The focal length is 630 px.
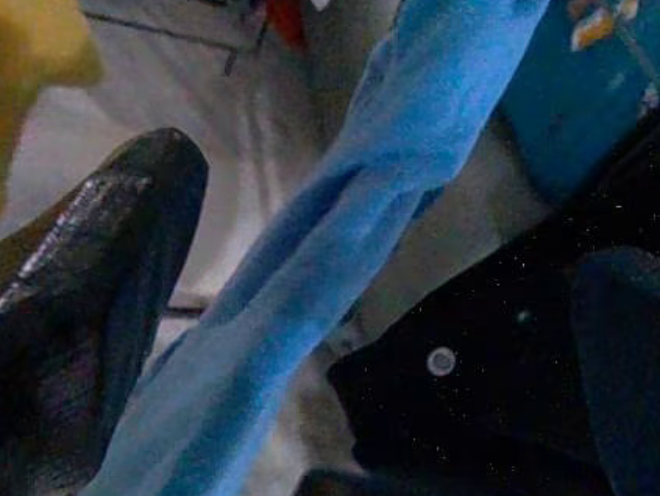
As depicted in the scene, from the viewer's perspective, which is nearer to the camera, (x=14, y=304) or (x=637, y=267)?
(x=14, y=304)

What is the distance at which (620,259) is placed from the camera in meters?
0.096

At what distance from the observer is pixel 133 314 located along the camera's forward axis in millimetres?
69

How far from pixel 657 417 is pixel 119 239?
0.069 metres

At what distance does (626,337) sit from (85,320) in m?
0.069

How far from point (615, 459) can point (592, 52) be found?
542 mm

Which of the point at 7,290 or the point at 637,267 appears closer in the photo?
the point at 7,290

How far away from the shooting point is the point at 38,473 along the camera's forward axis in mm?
63

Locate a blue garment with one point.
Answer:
(369, 231)

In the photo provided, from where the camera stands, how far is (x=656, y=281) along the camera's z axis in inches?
3.35

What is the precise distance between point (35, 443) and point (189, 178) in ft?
0.127

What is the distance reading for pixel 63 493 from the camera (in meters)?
0.069

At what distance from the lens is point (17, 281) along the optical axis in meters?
0.059

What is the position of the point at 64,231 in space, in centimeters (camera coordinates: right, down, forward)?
(-2.7, -0.2, 6.5)

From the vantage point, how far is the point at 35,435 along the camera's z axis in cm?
6.0

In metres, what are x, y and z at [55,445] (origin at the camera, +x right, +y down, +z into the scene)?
(-0.027, 0.019, 0.064)

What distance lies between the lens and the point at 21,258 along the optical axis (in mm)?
62
